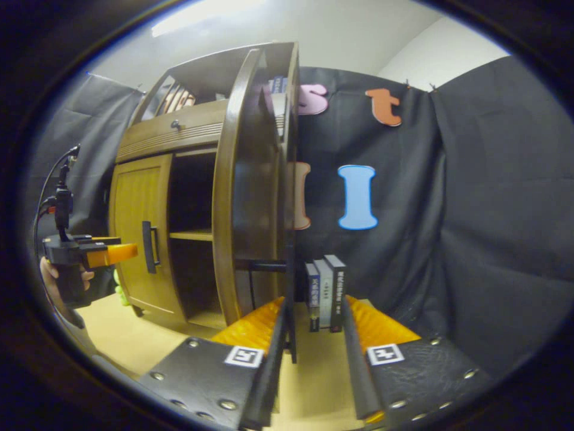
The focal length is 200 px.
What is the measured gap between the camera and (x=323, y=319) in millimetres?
551

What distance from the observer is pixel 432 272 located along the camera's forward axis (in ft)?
2.371

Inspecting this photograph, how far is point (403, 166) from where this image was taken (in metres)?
0.767

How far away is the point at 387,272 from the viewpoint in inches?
30.47

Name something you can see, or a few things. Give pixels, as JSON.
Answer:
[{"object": "tabletop", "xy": [127, 334]}]

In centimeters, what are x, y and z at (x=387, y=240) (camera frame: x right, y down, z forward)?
(43.7, 12.7, 75.2)

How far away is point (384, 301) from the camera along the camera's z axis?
0.770 meters

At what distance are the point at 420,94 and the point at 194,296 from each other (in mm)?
1627

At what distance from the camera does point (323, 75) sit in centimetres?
79.5

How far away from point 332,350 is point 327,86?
4.266 ft

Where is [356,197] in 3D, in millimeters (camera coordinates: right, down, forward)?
(297, -91, 786)

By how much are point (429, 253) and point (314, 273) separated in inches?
24.74

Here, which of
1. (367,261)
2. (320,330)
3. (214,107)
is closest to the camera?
(214,107)

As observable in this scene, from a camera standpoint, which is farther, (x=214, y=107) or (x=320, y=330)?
(x=320, y=330)

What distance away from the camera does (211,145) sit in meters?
0.388

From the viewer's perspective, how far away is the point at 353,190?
31.02 inches

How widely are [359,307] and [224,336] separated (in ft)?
0.314

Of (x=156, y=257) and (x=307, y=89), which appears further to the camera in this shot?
(x=307, y=89)
